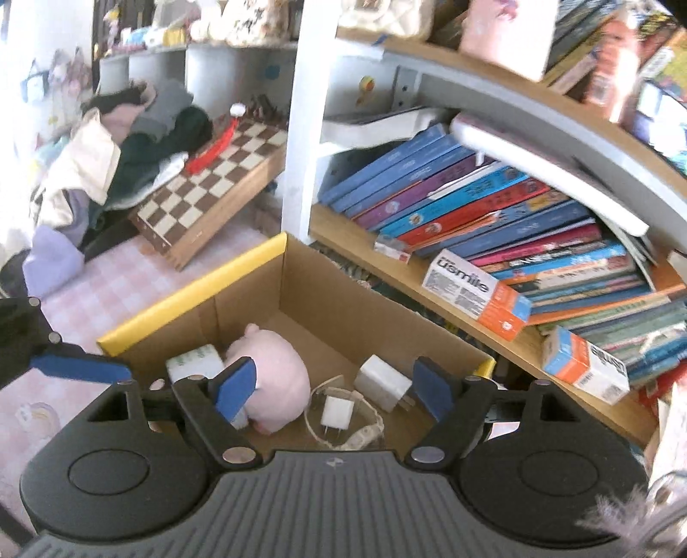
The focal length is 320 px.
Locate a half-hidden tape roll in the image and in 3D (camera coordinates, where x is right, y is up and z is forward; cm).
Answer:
[193,366], at (-11.1, -6.5, 23.5)

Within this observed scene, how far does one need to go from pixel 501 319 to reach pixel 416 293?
11.7 cm

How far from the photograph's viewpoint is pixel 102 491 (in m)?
0.034

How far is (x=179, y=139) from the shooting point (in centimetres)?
50.4

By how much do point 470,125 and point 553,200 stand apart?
0.172 metres

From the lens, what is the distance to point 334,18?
27.4 cm

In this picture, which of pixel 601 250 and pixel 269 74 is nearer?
pixel 601 250

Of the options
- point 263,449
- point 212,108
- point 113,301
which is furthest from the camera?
point 212,108

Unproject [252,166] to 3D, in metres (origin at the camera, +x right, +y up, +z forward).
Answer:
(-0.116, 0.175, 0.438)

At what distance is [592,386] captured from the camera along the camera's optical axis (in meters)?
0.300

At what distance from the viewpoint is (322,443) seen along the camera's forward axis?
0.832 ft

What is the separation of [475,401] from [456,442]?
0.022m

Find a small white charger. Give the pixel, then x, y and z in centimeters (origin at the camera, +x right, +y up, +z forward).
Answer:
[335, 409], at (0.3, -11.4, 28.2)

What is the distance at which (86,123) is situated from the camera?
397 mm

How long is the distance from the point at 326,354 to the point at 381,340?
8.3 centimetres

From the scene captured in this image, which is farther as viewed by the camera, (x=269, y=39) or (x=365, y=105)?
(x=365, y=105)

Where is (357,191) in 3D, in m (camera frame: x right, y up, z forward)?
(0.038, 0.144, 0.474)

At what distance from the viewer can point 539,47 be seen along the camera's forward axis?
7.08 inches

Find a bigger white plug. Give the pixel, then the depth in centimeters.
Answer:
(381, 381), 29.9 centimeters

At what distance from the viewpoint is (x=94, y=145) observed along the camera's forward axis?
0.381 m

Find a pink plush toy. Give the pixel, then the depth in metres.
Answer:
[277,381], 0.237 metres
